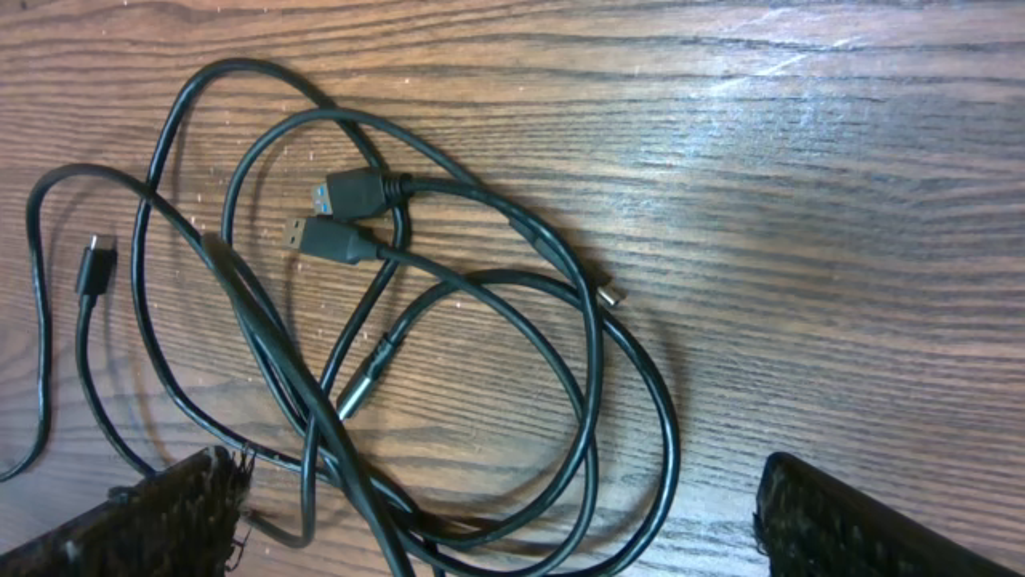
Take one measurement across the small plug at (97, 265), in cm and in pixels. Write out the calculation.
True size: about 2.9 cm
Edges: (90, 296), (104, 236)
Size in the image = sqrt((104 - 90)^2 + (296 - 236)^2) = 62 px
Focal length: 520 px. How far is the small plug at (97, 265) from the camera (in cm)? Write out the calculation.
Depth = focal length * true size / size in the image = 520 * 2.9 / 62 = 24.3 cm
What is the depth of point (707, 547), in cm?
15.8
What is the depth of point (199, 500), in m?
0.080
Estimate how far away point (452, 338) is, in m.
0.181
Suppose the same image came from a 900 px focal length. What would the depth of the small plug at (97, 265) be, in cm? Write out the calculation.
Depth = focal length * true size / size in the image = 900 * 2.9 / 62 = 42.1 cm
